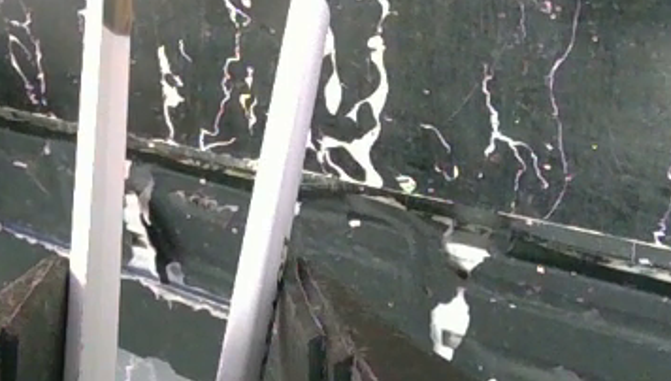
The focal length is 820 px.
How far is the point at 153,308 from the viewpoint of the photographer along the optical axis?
0.405 m

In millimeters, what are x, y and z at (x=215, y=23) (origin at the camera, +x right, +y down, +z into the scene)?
(-48, -65, 317)

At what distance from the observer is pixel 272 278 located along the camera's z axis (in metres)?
0.134

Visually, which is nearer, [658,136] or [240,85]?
[658,136]

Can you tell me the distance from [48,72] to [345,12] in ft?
0.543

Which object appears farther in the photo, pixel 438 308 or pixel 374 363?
pixel 438 308

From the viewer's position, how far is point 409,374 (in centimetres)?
9.2

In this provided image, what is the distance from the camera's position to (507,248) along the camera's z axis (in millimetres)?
300

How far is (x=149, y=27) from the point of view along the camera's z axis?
0.333 meters

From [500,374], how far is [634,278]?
0.223ft

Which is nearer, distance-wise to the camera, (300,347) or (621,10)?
(300,347)

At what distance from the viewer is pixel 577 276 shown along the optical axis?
0.959 feet

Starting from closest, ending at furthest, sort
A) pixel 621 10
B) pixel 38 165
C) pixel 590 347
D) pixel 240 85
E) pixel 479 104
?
1. pixel 621 10
2. pixel 479 104
3. pixel 590 347
4. pixel 240 85
5. pixel 38 165

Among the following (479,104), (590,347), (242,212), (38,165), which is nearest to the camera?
(479,104)

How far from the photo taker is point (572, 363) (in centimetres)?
30.7

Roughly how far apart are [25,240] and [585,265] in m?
0.297

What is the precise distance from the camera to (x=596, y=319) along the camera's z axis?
0.295 m

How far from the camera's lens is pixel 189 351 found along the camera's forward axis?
0.406 metres

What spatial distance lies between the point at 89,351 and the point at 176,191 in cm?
24.5

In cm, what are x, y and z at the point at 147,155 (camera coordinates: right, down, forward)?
(-8.6, -1.6, 36.6)

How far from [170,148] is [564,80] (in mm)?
172

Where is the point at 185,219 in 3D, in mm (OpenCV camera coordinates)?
(-70, 13, 373)

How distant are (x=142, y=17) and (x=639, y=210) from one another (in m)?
0.202
